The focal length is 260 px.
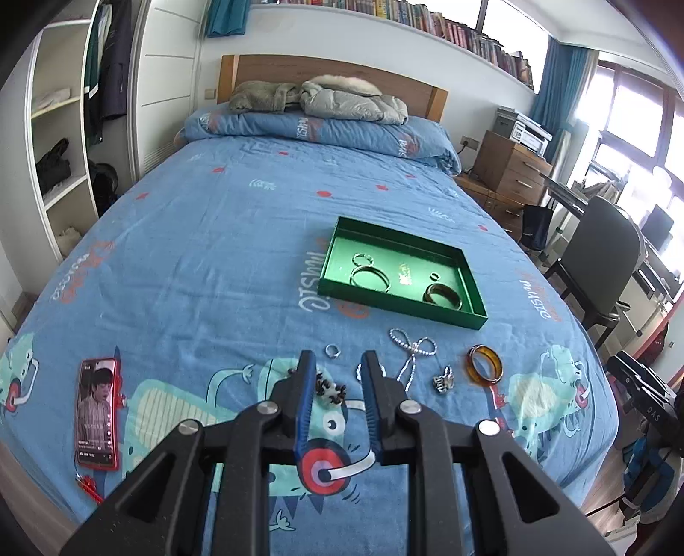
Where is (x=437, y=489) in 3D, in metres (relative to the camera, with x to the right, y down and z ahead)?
(0.022, 0.045, 0.043)

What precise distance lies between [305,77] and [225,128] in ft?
2.348

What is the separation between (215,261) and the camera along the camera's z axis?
1.420 ft

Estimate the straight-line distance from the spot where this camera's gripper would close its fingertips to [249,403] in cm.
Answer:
20.8

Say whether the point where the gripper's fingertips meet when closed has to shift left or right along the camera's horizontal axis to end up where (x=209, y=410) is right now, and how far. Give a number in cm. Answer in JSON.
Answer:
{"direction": "left", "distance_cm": 15.2}

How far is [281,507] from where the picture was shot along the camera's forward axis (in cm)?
20.1

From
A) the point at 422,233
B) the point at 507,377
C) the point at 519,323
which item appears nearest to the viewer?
the point at 507,377

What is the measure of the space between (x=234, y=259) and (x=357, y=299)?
229 millimetres

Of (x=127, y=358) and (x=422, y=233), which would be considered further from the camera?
(x=422, y=233)

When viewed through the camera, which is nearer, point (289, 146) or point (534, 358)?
point (534, 358)

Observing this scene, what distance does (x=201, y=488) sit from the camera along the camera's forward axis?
1.82 inches

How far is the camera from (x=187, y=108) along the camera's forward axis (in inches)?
50.70

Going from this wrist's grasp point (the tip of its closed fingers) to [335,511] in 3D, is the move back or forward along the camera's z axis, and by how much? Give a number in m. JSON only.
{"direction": "forward", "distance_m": 0.077}

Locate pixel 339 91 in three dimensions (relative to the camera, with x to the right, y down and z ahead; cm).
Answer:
(0.6, -106.1, 112.6)

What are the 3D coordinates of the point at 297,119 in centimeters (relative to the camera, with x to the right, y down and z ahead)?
(-20.6, -85.4, 111.8)

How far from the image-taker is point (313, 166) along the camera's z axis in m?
0.901

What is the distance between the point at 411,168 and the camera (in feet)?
3.944

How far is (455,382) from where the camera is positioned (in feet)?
1.129

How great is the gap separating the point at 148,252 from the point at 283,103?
1.078m

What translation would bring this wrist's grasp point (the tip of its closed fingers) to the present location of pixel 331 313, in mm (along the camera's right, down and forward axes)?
(-10, 3, 265)

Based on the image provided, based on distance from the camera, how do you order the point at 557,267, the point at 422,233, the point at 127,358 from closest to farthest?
the point at 127,358 → the point at 422,233 → the point at 557,267

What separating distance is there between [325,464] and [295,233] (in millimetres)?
433

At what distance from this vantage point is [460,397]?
326mm

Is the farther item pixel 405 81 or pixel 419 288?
pixel 405 81

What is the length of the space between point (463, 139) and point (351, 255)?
1.888 metres

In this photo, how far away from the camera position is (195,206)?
0.564 metres

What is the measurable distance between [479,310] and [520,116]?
6.053 feet
